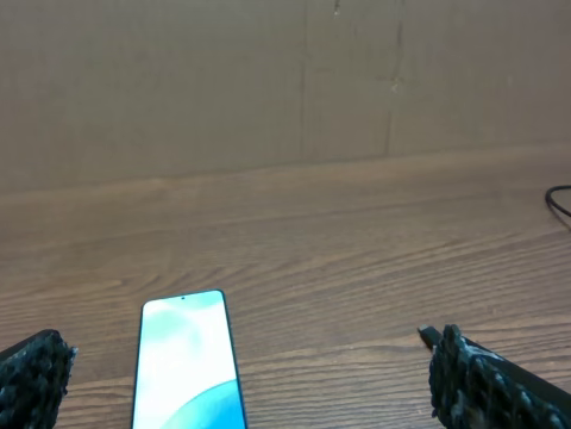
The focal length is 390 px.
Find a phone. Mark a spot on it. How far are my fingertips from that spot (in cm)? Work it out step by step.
Where the fingertips would meet: at (251, 352), depth: about 9.5 cm
Phone: at (187, 392), depth: about 26.9 cm
Forward = object depth - fingertip depth = 26.9 - 9.5 = 17.4 cm
Right of the fingertips: about -4.7 cm
Down from the fingertips: about 9.0 cm
Straight-line distance = sqrt(forward^2 + right^2 + down^2) = sqrt(17.4^2 + (-4.7)^2 + 9.0^2) = 20.1 cm
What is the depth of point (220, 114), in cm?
58.8
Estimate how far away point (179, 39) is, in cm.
53.2
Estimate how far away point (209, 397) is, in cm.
26.5
